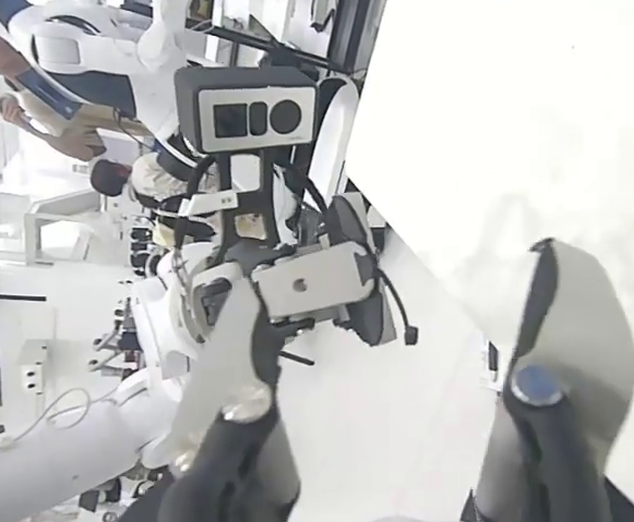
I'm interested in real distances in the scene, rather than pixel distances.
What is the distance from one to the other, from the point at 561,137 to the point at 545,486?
0.283 metres

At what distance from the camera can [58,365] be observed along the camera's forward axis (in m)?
4.883

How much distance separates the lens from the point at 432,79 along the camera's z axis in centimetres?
46.1

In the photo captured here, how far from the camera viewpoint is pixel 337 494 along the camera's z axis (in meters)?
2.652

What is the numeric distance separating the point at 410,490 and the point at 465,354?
705 millimetres

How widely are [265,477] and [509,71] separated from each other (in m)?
0.355

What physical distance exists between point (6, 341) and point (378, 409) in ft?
12.366

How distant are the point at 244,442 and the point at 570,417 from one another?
0.053 meters

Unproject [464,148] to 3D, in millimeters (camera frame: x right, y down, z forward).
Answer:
(129, -96, 403)

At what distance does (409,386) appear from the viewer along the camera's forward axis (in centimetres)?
198.6

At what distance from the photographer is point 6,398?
4844mm

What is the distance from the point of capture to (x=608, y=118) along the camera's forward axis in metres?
0.254

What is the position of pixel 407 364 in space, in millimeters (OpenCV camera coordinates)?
(400, 440, 2011)

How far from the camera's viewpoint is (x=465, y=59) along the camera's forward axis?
1.343 feet

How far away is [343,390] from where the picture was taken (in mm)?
2638

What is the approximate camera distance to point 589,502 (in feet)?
0.199

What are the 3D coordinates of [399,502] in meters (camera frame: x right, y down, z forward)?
(0.369, 1.043, 2.016)
